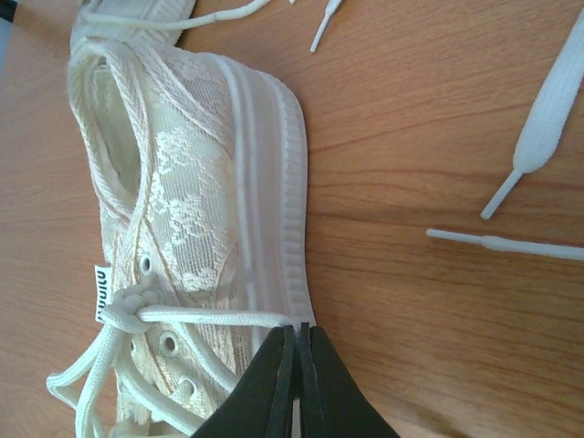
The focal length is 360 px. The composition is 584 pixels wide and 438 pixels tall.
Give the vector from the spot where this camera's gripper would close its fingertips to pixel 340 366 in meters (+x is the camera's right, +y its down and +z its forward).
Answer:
(0.008, -0.005, -0.025)

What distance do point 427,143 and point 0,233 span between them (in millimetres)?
508

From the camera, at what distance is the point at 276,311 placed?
0.415 ft

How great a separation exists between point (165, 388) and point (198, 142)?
0.270 ft

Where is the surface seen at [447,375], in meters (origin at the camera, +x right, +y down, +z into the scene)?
(0.052, 0.053, 0.118)

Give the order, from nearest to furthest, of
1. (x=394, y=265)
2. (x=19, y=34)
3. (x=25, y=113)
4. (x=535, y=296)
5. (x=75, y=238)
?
(x=535, y=296), (x=394, y=265), (x=75, y=238), (x=25, y=113), (x=19, y=34)

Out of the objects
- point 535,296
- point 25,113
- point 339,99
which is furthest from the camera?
point 25,113

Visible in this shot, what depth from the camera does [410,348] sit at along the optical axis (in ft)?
0.42

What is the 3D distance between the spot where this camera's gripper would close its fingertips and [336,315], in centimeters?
5.5

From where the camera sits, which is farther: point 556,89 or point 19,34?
point 19,34

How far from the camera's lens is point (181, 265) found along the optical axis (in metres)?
0.12

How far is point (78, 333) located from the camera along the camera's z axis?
0.896 feet

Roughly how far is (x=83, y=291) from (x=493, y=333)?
28.5 centimetres

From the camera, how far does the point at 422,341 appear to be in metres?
0.12

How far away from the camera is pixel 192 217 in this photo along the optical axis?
0.12 m

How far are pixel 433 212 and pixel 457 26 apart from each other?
75mm

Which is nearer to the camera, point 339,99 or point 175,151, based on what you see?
point 175,151

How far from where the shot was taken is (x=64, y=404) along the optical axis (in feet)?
0.87

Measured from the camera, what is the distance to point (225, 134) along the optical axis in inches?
5.13

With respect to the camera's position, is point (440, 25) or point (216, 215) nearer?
point (216, 215)

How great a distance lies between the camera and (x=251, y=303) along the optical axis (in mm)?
120

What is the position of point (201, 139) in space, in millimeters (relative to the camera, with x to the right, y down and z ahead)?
(-32, -28, 125)

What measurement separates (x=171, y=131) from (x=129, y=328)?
0.215 ft

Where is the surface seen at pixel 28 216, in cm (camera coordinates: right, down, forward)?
(-28.8, -0.2, 38.6)

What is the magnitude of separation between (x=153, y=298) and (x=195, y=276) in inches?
0.58

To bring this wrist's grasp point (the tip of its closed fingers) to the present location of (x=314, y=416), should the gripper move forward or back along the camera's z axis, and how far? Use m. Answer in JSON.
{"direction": "back", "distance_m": 0.037}

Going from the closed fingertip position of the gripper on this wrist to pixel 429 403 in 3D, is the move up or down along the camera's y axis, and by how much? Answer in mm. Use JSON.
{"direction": "down", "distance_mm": 29}
